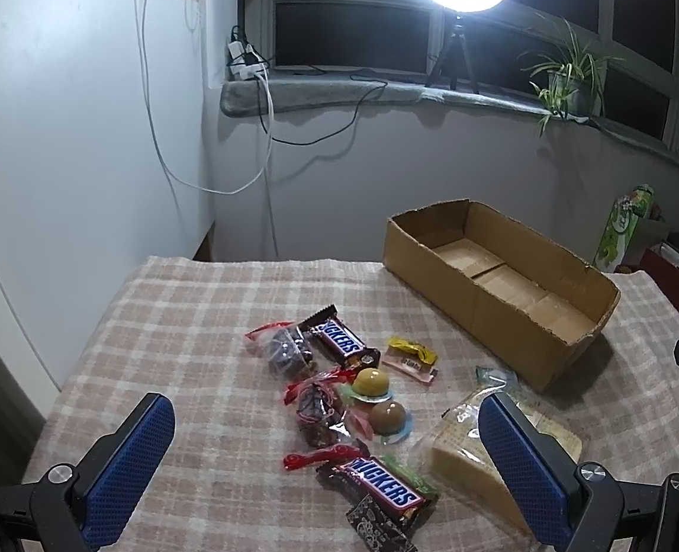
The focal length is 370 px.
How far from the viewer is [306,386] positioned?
25.3cm

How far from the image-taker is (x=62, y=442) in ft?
0.692

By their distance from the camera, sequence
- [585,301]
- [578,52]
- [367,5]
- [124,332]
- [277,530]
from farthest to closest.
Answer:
[367,5] → [578,52] → [585,301] → [124,332] → [277,530]

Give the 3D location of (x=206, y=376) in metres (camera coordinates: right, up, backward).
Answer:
(-0.115, -0.087, -0.292)

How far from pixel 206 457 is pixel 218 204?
0.694m

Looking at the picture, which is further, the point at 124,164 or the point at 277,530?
the point at 124,164

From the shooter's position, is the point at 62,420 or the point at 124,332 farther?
the point at 124,332

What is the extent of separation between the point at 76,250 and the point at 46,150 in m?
0.112

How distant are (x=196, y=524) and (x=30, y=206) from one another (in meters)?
0.288

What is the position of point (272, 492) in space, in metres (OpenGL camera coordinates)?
(-0.044, -0.145, -0.210)

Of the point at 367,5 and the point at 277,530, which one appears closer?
the point at 277,530

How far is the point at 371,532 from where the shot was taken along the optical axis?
180mm

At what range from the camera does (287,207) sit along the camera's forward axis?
2.743 feet

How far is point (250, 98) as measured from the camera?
2.225 ft

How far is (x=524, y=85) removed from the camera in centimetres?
132.0

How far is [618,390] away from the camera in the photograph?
0.931ft

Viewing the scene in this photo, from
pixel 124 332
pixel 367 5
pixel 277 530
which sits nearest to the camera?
pixel 277 530

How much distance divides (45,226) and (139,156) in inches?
8.65

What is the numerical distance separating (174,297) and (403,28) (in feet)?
4.673

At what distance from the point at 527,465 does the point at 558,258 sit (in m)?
0.403

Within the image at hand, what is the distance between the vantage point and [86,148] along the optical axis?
30.7 cm

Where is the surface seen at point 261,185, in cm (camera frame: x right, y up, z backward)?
(-17.6, 20.9, -80.2)

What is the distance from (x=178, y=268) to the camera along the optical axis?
0.419 meters
